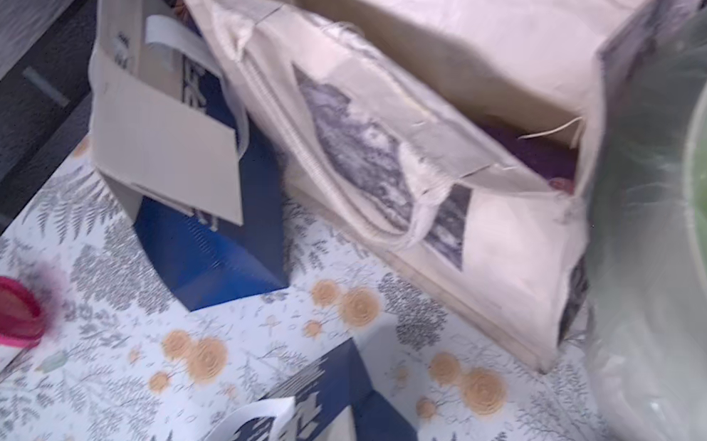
| more distant: point <671, 196> or point <63, 131> | Point <63, 131>. |
| range to point <396, 333> | 49.0 centimeters. |
| real distance point <396, 333> to point <522, 223> | 23.2 centimeters. |
| depth to point <522, 223> | 29.2 centimeters. |
| distance to point <418, 163> minus distance to point <683, 242> | 6.2 centimeters. |
| depth reading for point <190, 38> | 41.5 centimeters. |
